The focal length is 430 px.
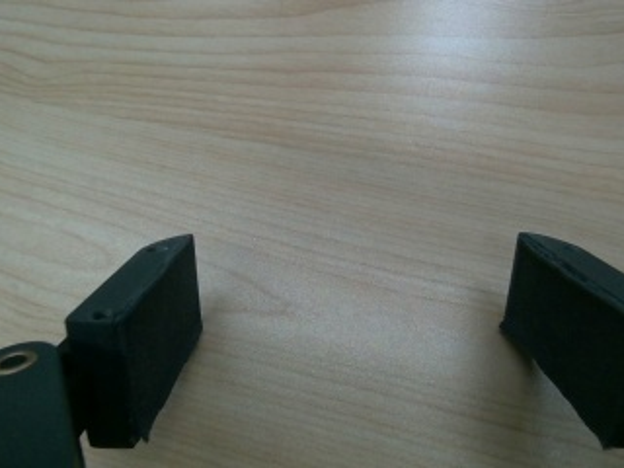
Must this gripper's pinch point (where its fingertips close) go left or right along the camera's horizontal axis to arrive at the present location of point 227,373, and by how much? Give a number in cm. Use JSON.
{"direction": "left", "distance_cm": 3.0}

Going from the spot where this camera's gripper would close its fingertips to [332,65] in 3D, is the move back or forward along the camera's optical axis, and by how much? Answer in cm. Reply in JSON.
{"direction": "forward", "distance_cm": 3.7}

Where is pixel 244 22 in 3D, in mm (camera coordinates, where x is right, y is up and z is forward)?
(-26, 81, 161)

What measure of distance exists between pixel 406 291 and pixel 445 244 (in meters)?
0.018

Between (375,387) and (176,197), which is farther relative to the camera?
(176,197)

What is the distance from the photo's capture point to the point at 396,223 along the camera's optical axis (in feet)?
0.385

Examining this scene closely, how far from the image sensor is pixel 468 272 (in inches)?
4.32

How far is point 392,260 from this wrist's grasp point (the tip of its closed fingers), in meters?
0.011

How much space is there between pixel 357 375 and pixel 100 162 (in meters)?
0.098

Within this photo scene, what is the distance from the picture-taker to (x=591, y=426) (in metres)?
0.066

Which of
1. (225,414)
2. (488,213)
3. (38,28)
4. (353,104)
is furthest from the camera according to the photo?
(38,28)

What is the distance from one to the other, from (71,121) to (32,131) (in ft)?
0.040

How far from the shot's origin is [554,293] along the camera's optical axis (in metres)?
0.074

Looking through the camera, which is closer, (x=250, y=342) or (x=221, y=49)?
(x=250, y=342)

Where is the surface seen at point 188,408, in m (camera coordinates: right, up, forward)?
(-0.028, -0.039, 0.096)

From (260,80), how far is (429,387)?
11.0 cm

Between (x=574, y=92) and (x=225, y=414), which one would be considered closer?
(x=225, y=414)

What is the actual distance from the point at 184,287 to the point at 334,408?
4.3 centimetres

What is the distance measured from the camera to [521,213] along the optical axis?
0.118 m

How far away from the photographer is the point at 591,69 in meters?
0.145

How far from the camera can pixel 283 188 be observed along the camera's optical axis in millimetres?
124

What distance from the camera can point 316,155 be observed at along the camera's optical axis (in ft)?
0.425

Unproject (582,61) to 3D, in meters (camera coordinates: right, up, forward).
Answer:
(0.096, 0.061, 0.147)

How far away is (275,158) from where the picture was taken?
0.425 ft

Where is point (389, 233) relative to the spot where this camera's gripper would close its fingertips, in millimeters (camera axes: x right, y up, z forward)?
(10, 7, 4)

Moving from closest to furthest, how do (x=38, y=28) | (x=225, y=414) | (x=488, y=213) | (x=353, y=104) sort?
(x=225, y=414)
(x=488, y=213)
(x=353, y=104)
(x=38, y=28)

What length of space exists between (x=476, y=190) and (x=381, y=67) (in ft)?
0.189
